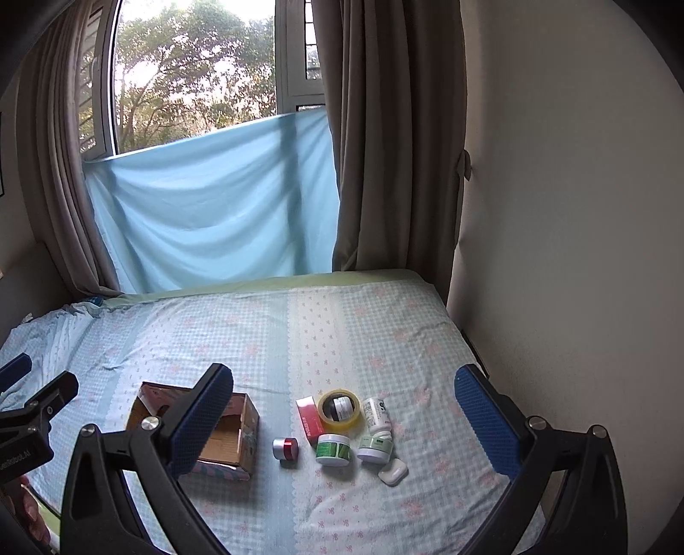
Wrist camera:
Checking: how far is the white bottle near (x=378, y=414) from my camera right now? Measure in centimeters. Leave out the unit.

51.4

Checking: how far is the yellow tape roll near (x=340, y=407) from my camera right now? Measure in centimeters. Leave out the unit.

52.7

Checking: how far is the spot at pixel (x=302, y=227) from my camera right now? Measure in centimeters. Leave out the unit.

111.6

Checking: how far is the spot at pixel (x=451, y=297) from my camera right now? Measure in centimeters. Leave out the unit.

104.9

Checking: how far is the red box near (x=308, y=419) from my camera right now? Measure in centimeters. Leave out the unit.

51.9

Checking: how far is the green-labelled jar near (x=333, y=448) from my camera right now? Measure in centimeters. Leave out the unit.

44.0

